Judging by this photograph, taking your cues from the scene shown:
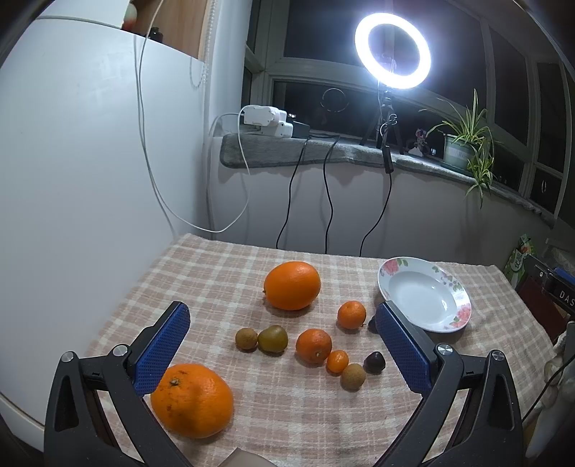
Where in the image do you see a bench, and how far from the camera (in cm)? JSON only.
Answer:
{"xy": [223, 266], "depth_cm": 36.4}

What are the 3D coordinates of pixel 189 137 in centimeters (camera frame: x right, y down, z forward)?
(-20.8, -22.4, 42.0)

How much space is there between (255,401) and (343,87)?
136.2 cm

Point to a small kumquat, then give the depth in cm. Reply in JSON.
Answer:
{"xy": [337, 361], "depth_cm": 20.2}

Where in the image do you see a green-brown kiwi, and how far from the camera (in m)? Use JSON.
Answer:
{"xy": [272, 338], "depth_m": 0.224}

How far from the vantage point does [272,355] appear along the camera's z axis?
8.92 inches

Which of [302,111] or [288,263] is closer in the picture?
[288,263]

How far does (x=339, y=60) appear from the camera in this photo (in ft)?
2.98

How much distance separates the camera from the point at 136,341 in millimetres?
68

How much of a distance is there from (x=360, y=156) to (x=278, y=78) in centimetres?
89.9

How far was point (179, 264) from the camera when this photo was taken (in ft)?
1.15

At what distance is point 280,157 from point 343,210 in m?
0.21

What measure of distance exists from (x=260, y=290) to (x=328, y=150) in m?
0.36

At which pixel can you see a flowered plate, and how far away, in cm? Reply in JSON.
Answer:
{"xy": [424, 294], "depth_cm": 31.4}

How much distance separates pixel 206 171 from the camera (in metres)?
0.54

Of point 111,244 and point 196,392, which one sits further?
point 111,244

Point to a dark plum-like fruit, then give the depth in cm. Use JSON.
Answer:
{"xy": [373, 362], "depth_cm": 20.1}

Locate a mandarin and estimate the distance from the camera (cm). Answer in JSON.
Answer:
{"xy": [351, 315], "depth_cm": 25.2}

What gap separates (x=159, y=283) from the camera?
304mm

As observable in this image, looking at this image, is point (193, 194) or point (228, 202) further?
point (228, 202)

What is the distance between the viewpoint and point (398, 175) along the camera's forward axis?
0.50m

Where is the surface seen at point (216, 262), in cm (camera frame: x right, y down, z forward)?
(-11.6, 4.1, 37.1)

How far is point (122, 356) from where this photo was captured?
0.06m
